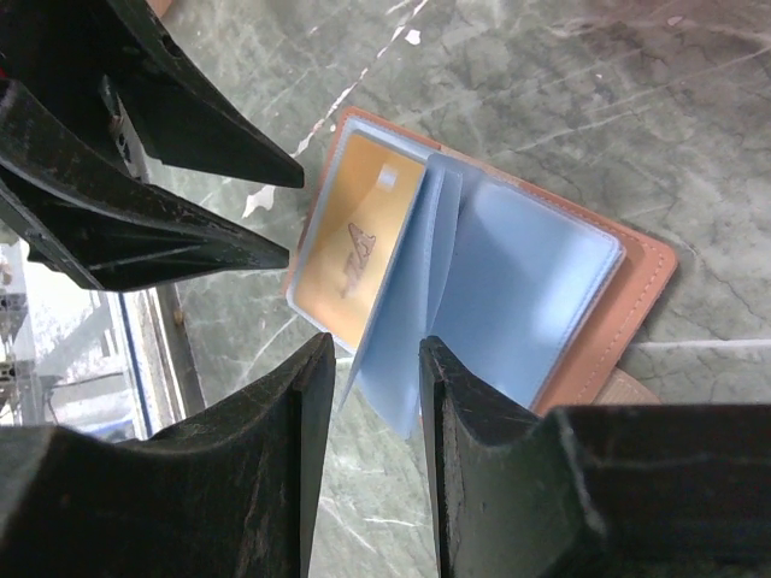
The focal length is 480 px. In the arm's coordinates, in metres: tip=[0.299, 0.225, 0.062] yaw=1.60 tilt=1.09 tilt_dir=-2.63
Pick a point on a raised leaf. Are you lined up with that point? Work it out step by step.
Raised leaf: at (398, 289)
Spot straight below the gripper: (399, 337)
Gap right in the picture: about 0.001 m
Gap up in the picture: about 0.015 m
Picture right, in the arm's axes = (cos(yaw), sin(yaw)) = (cos(1.60), sin(1.60)) = (-0.029, 1.000)
Picture up, in the arm's axes = (-sin(yaw), cos(yaw)) = (-1.000, -0.029)
Move = gap right * picture right + gap up * picture up = 0.001 * (-0.029, 1.000) + 0.015 * (-1.000, -0.029) = (-0.015, 0.001) m
New position = tip + move = (0.299, 0.225) + (-0.015, 0.001) = (0.284, 0.226) m
Length of the move = sqrt((-0.015)^2 + 0.001^2) = 0.015 m
Lined up (within 0.02 m)? 0.015 < 0.02, so yes
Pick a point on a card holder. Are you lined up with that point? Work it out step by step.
Card holder: at (643, 283)
Spot straight below the gripper: (399, 337)
Gap right in the picture: about 0.063 m
Gap up in the picture: about 0.018 m
Picture right, in the arm's axes = (cos(yaw), sin(yaw)) = (cos(1.60), sin(1.60)) = (-0.029, 1.000)
Picture up, in the arm's axes = (-sin(yaw), cos(yaw)) = (-1.000, -0.029)
Move = gap right * picture right + gap up * picture up = 0.063 * (-0.029, 1.000) + 0.018 * (-1.000, -0.029) = (-0.020, 0.062) m
New position = tip + move = (0.299, 0.225) + (-0.020, 0.062) = (0.279, 0.287) m
Length of the move = sqrt((-0.020)^2 + 0.062^2) = 0.065 m
Lined up (within 0.02 m)? 0.065 >= 0.02, so no
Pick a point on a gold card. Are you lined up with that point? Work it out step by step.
Gold card: at (349, 247)
Spot straight below the gripper: (399, 337)
Gap right in the picture: about -0.053 m
Gap up in the picture: about 0.035 m
Picture right, in the arm's axes = (cos(yaw), sin(yaw)) = (cos(1.60), sin(1.60)) = (-0.029, 1.000)
Picture up, in the arm's axes = (-sin(yaw), cos(yaw)) = (-1.000, -0.029)
Move = gap right * picture right + gap up * picture up = -0.053 * (-0.029, 1.000) + 0.035 * (-1.000, -0.029) = (-0.033, -0.054) m
New position = tip + move = (0.299, 0.225) + (-0.033, -0.054) = (0.266, 0.171) m
Length of the move = sqrt((-0.033)^2 + (-0.054)^2) = 0.063 m
Lined up (within 0.02 m)? 0.063 >= 0.02, so no
